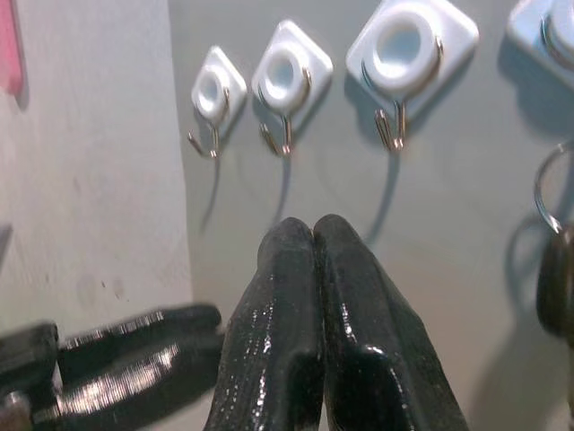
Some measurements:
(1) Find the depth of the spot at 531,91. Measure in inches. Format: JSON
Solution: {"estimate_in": 4.4}
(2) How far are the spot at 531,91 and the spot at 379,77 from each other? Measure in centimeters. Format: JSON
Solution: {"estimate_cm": 5.1}
